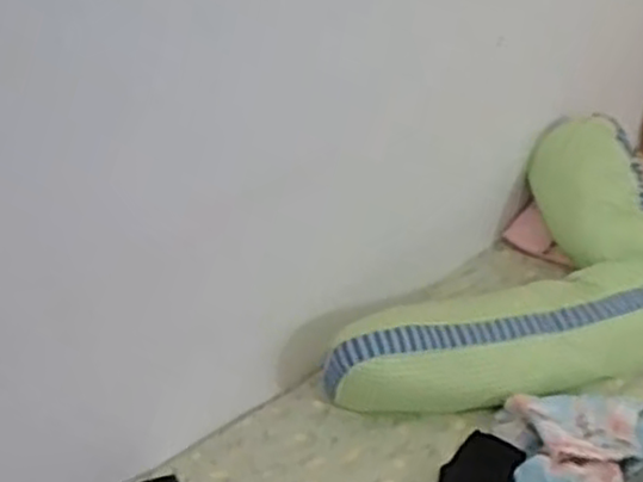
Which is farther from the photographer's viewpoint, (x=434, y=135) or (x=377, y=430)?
(x=434, y=135)

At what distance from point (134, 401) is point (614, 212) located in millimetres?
906

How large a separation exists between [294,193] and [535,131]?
61.3 centimetres

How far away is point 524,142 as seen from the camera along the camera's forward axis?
1657 mm

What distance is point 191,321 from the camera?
1.206 m

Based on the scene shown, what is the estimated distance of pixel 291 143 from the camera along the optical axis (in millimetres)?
1249

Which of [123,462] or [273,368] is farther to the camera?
[273,368]

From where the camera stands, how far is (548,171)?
1654mm

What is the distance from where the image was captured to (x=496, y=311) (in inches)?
55.71

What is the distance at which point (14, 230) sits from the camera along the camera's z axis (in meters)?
0.906

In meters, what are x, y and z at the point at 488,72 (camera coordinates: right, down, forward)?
(0.297, -0.301, 1.489)

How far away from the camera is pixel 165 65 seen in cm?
103.0

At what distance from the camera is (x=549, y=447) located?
1.157 metres

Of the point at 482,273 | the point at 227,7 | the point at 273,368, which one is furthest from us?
the point at 482,273

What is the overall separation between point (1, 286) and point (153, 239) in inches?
9.09

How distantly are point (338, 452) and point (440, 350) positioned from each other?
0.215 m

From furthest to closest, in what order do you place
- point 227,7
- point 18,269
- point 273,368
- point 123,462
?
1. point 273,368
2. point 123,462
3. point 227,7
4. point 18,269

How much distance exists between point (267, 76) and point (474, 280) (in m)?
0.646

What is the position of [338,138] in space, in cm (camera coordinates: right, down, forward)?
(2.6, -15.9, 130.6)

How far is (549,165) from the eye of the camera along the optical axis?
5.429 feet

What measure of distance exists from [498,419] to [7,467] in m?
0.692

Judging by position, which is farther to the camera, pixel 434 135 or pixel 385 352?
pixel 434 135

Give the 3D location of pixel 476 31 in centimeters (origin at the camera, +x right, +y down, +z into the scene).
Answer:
(26.5, -35.7, 142.7)
